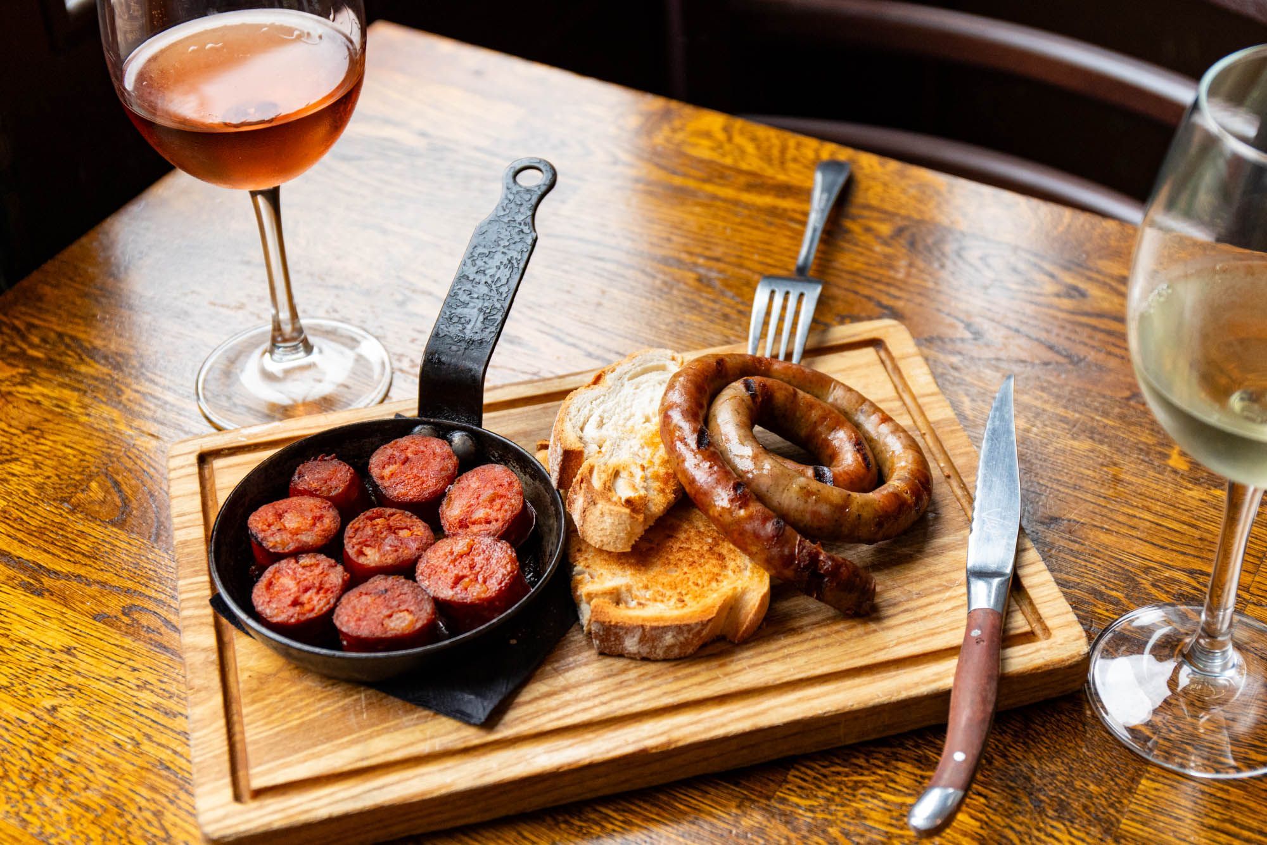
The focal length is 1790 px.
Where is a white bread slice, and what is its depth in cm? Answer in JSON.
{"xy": [616, 451], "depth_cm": 71.9}
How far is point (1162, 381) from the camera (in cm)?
57.3
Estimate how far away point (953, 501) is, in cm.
73.6
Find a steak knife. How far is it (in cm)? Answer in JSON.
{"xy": [982, 619], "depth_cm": 65.3}
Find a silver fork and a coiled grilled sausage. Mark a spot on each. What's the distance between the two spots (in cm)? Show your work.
Silver fork: pixel (801, 281), depth ≈ 84.7 cm
Coiled grilled sausage: pixel (756, 513), depth ≈ 66.4 cm
Offset across the image ≈ 10.6 cm
Depth offset = 84.7 − 66.4 = 18.3 cm
Straight-line distance = √(offset across the image² + depth offset²) = √(10.6² + 18.3²) = 21.1 cm
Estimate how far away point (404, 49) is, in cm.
104.1
